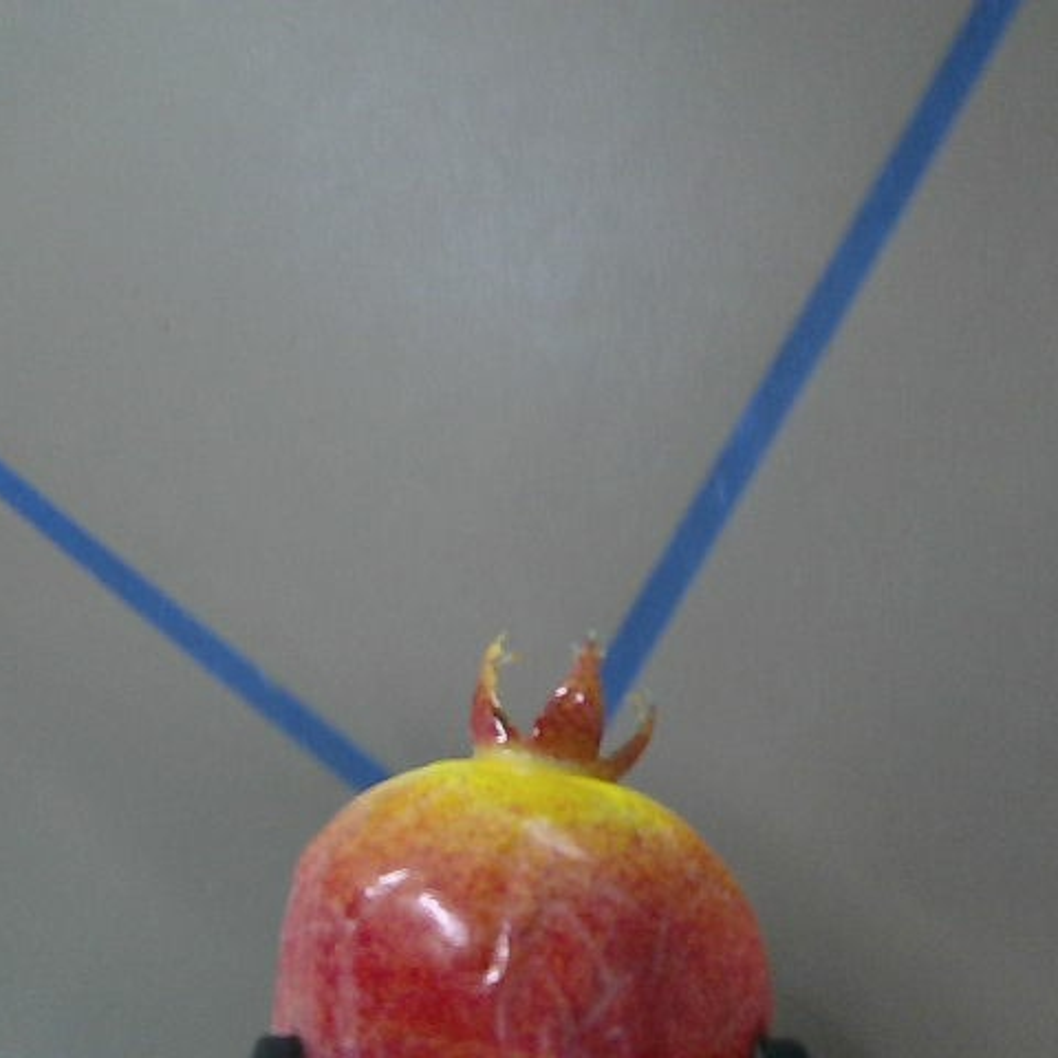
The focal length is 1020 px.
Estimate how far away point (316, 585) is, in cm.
30.1
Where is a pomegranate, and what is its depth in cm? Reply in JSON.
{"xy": [523, 929], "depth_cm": 12.8}
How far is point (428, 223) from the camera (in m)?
0.320
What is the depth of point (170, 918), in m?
0.290
